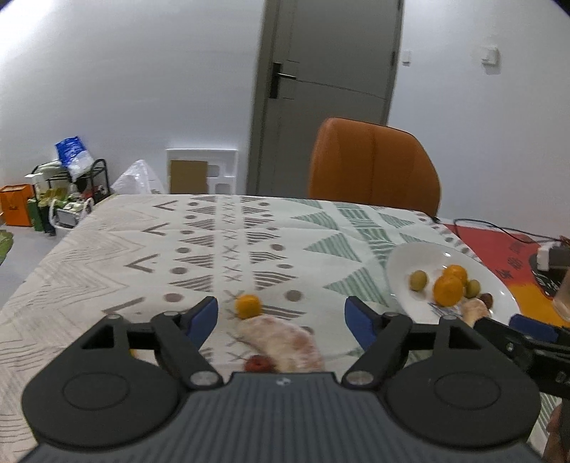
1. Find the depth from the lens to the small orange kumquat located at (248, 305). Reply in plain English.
The z-distance from the camera to the small orange kumquat located at (248, 305) is 0.240 m.
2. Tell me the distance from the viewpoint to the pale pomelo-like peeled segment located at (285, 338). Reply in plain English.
The pale pomelo-like peeled segment located at (285, 338) is at a depth of 0.217 m.
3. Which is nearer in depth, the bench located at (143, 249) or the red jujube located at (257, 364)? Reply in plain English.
From the camera's viewpoint, the closer of the bench located at (143, 249) and the red jujube located at (257, 364) is the red jujube.
